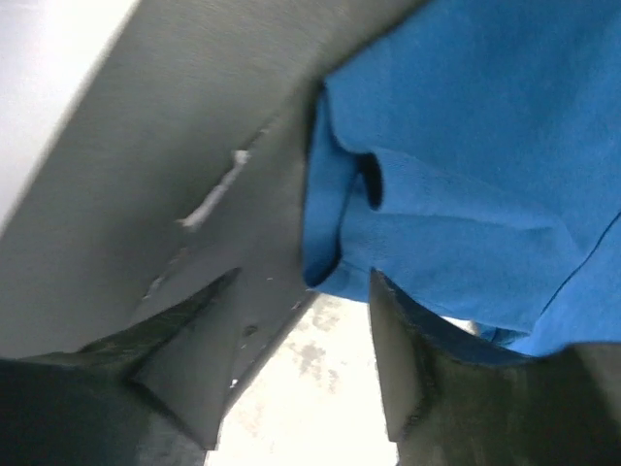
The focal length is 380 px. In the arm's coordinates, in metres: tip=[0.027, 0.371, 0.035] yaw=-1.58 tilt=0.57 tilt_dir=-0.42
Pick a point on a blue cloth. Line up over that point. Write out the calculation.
Blue cloth: at (464, 162)
Going straight down, the gripper lands at: (292, 253)
Error right in the image ≈ 0.079 m
Error up in the image ≈ 0.039 m
Image right, in the arm's axes = (cos(yaw), sin(yaw)) = (cos(-1.58), sin(-1.58)) = (-0.009, -1.000)
Image up, in the arm's axes = (-sin(yaw), cos(yaw)) = (1.000, -0.009)
Move = error right × image right + error up × image up = 0.079 × (-0.009, -1.000) + 0.039 × (1.000, -0.009) = (0.038, -0.079) m
Goal = tip + move = (0.027, 0.371) + (0.038, -0.079) = (0.065, 0.292) m
Distance to move = √(0.038² + (-0.079)²) = 0.088 m
Lined up before moving (within 0.02 m)? 0.088 ≥ 0.02, so no
